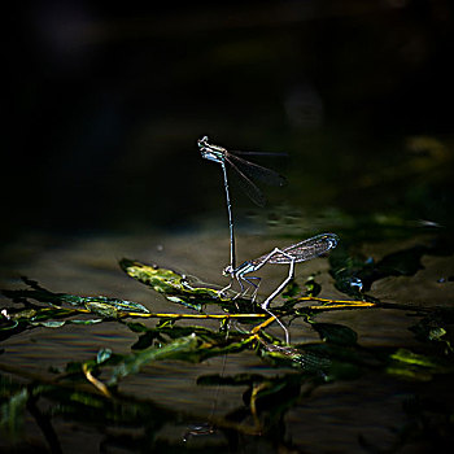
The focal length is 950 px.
Operator: Next, the distance between the horizontal damselfly at pixel (279, 258) and the damselfly at pixel (243, 178). Answer in a sentence.
Robot: It's about 5 cm.
Operator: depth of the point at (9, 326)
Tell me briefly.
Robot: 20 cm or so.
Operator: Where along the depth axis is the horizontal damselfly at pixel (279, 258), counting from the camera? Tell me briefly.
Robot: 25 cm, roughly.
Operator: Can you tell how far the damselfly at pixel (243, 178) is from the camera? Tell me briefly.
Robot: Maybe 29 cm.
